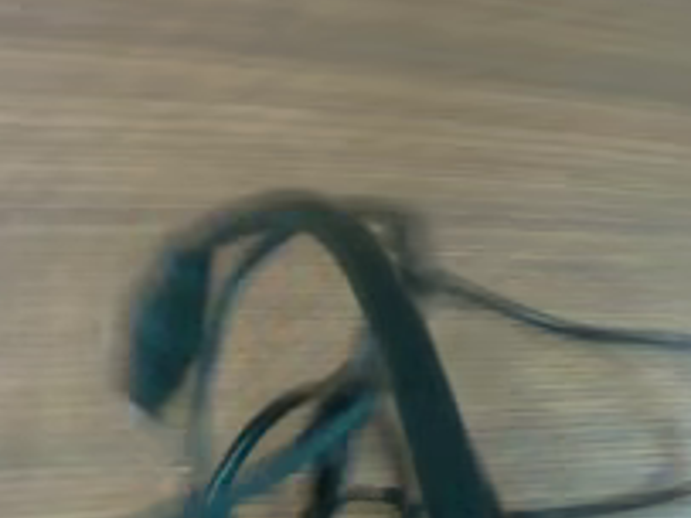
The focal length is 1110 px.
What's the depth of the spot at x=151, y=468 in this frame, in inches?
10.3 in.
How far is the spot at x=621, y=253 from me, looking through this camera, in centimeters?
30.9 cm.
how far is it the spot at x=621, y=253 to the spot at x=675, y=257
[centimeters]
1.9 cm.
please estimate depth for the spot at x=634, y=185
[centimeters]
31.6 cm.
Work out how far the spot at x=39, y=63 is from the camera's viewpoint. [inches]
10.9 in.
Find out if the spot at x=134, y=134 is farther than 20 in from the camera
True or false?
False.
